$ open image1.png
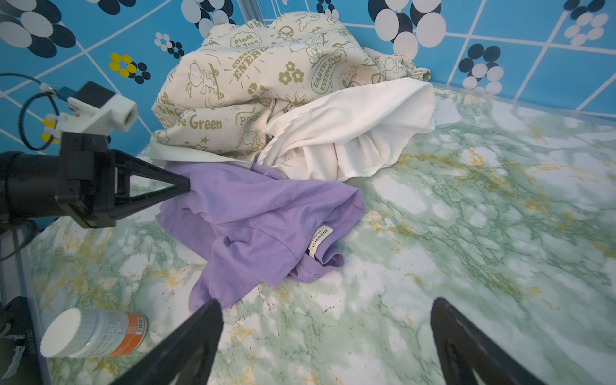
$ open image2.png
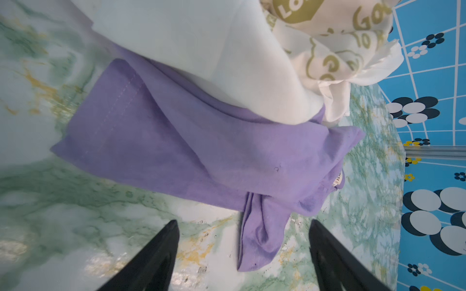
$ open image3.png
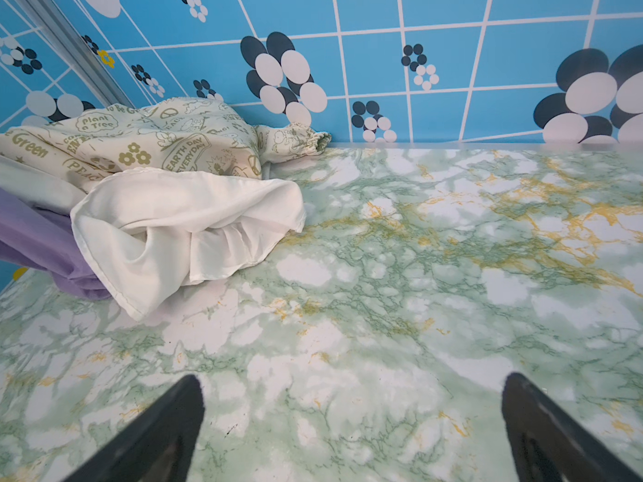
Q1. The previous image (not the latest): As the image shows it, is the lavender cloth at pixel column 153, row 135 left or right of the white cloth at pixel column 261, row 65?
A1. left

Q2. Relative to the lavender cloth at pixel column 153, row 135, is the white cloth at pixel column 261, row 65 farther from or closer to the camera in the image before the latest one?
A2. closer

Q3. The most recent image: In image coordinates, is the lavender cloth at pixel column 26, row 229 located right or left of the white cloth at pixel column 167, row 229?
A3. left

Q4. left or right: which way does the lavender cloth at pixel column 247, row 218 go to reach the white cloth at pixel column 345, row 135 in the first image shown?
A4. right

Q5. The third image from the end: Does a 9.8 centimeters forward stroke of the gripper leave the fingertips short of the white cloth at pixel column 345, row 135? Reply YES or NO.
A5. YES

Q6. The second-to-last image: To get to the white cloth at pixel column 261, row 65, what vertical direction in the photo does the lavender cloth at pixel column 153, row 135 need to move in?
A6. up

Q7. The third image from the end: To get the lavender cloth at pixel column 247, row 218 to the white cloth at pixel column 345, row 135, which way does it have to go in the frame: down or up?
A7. up

